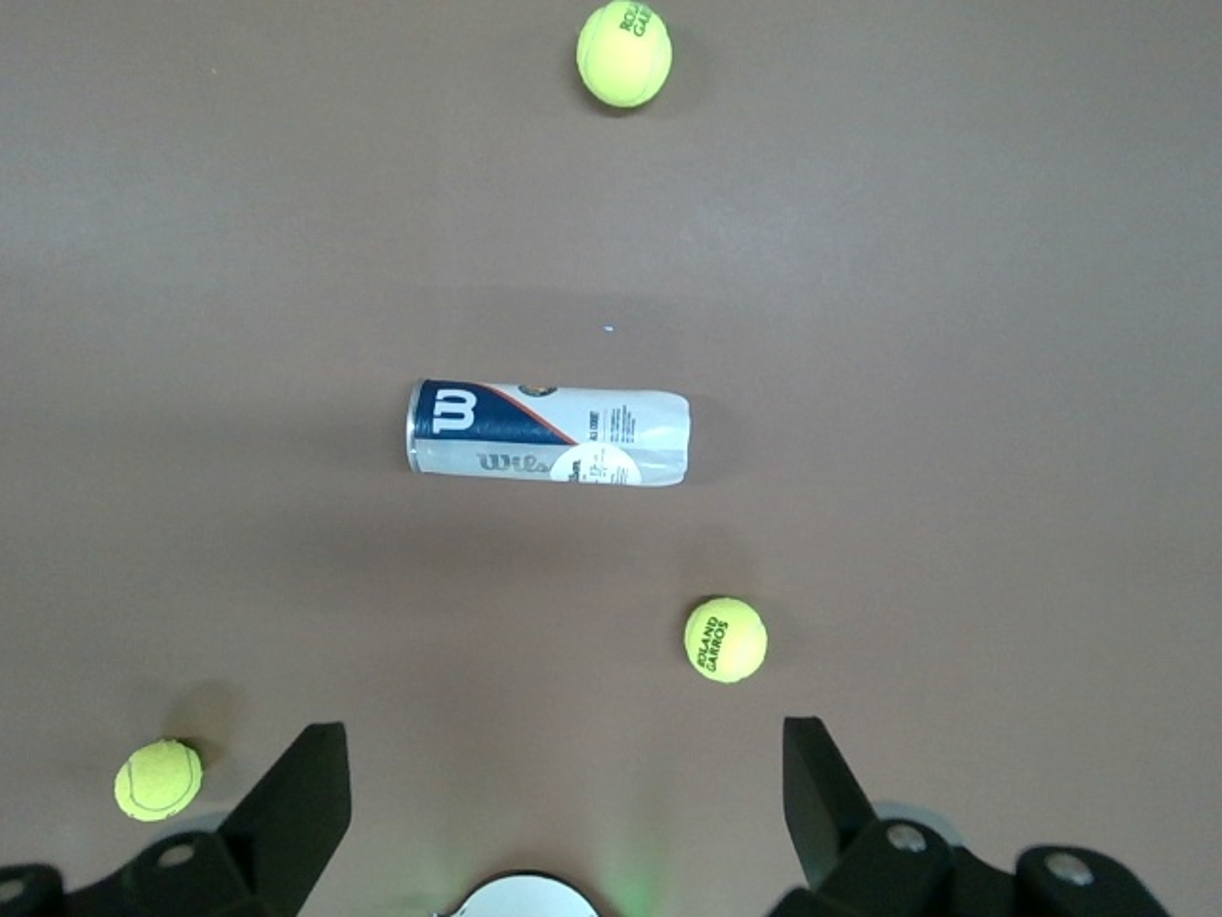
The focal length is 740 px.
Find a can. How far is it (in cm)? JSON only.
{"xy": [468, 428], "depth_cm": 54.6}
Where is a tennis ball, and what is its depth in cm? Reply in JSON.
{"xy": [625, 42], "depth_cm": 50.6}
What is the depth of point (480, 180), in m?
0.582
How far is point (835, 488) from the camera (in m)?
0.626
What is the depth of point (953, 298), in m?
0.593
